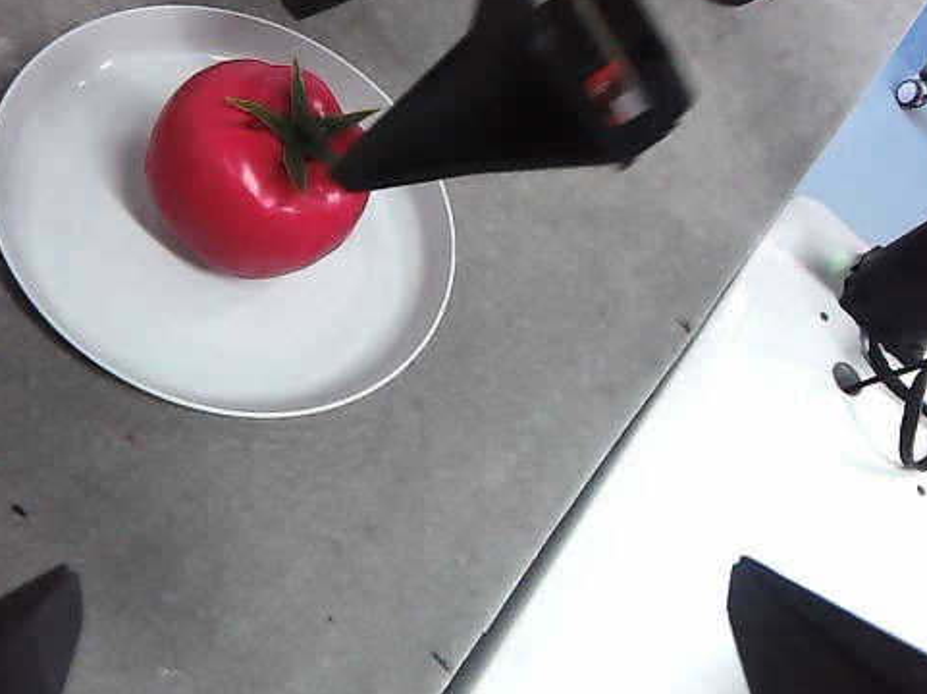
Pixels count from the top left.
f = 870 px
If I poke the tomato at column 249, row 133 on its left side, will it slide toward the centre of the photo?
Yes.
Measured horizontally, which side edge of the photo is a longer distance from the tomato at column 249, row 133: left or right?
Right.
